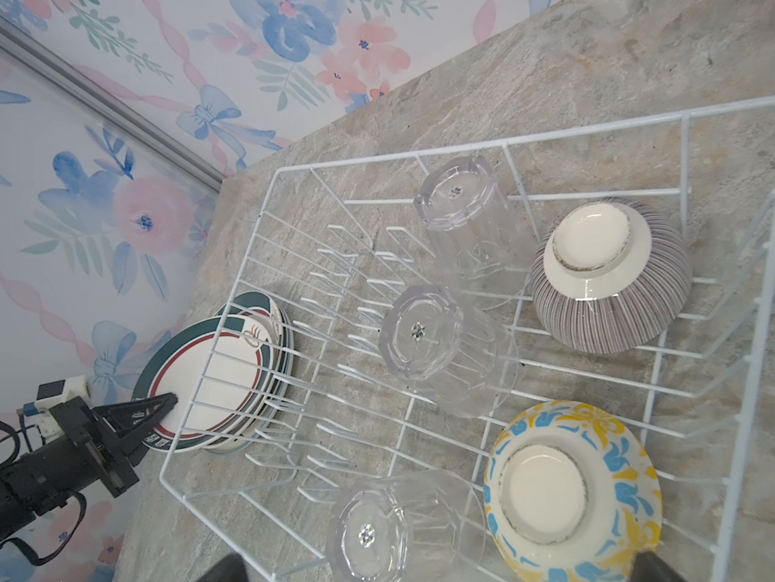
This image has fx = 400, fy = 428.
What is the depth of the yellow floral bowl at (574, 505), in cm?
24.1
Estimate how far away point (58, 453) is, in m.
0.407
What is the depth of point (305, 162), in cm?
64.9
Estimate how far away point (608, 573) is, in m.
0.226
